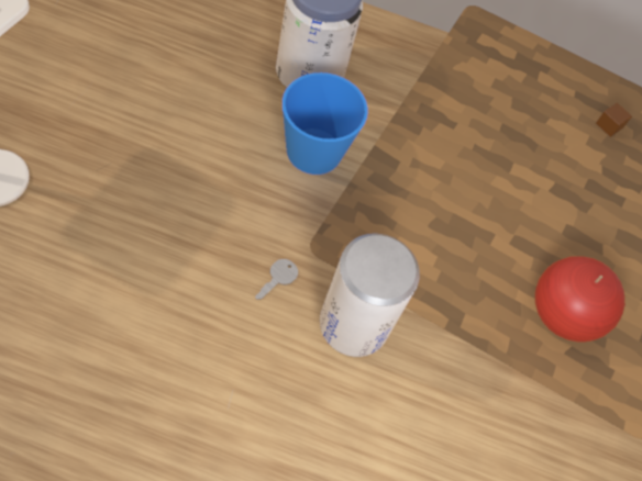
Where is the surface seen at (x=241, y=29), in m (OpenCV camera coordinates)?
(-0.091, -0.242, 0.934)

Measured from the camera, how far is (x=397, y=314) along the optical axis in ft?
2.269

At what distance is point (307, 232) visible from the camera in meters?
0.819

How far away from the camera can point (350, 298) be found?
67.0cm

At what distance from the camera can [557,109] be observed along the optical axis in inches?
37.18

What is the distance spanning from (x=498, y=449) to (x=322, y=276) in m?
0.224

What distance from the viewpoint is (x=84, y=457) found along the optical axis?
684mm

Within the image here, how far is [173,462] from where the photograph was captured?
69.3 cm

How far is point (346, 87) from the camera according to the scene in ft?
2.700

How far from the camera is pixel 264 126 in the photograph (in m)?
0.873

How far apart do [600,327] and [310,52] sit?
385mm

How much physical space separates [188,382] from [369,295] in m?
0.189

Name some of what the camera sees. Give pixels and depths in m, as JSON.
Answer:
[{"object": "can", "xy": [368, 293], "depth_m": 0.659}, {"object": "cube", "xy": [613, 120], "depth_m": 0.918}, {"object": "key", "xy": [279, 276], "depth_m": 0.787}, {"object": "jar", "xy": [319, 22], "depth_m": 0.801}]

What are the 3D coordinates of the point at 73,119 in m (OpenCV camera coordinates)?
(-0.256, -0.125, 0.842)

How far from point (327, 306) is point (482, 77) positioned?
1.236 feet
